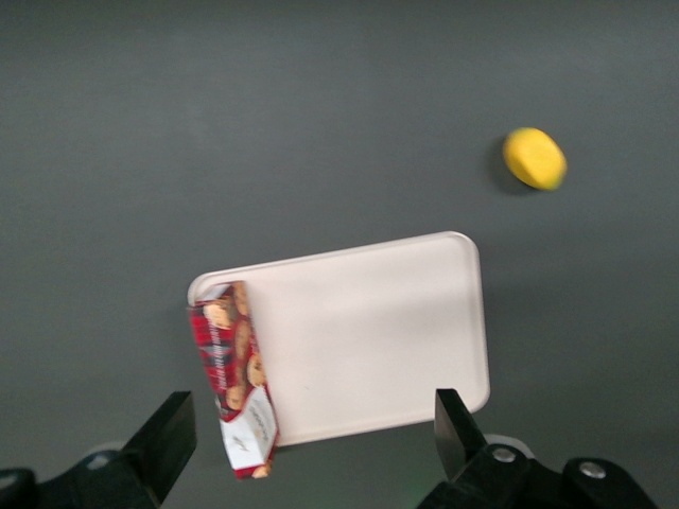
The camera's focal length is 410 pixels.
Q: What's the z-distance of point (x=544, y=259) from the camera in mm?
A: It's 544 millimeters away.
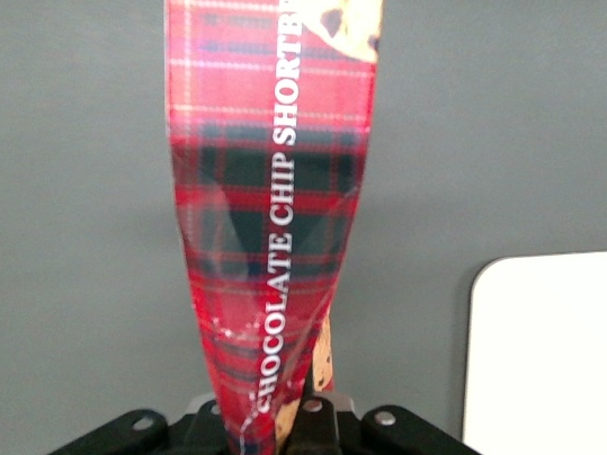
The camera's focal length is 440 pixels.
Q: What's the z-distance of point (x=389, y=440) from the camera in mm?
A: It's 99 millimeters away.
